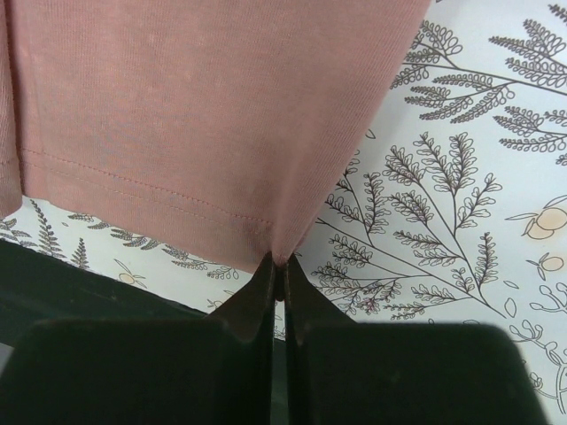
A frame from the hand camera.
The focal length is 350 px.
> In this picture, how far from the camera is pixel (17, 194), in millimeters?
approx. 155 mm
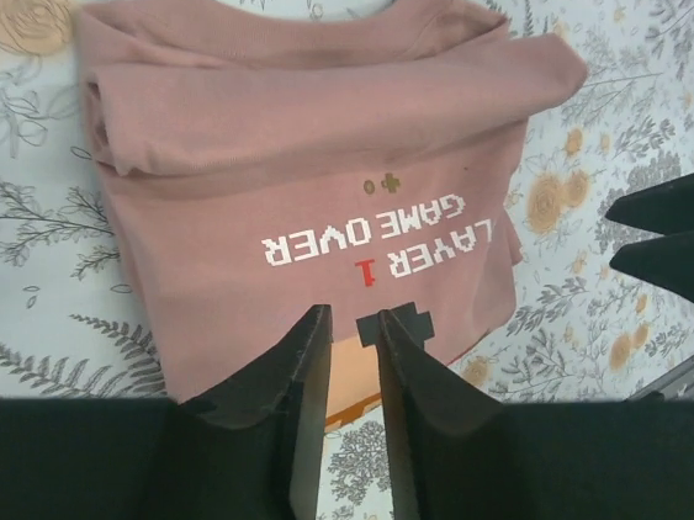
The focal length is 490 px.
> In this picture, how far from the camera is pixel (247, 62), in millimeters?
approx. 223 mm
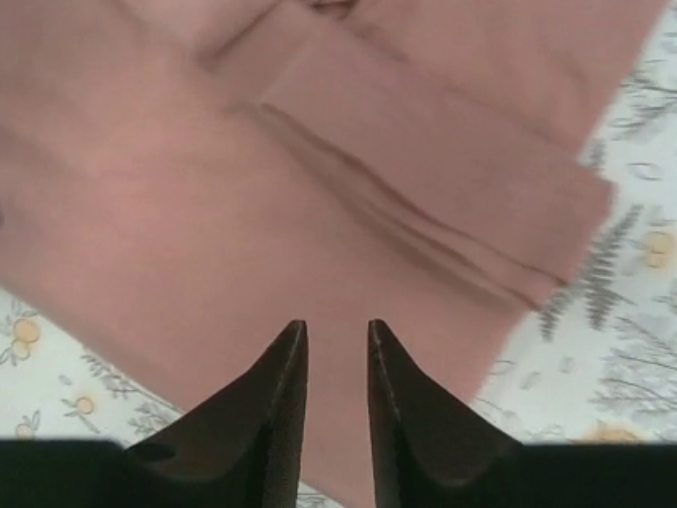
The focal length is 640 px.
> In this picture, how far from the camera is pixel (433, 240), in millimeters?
approx. 213 mm
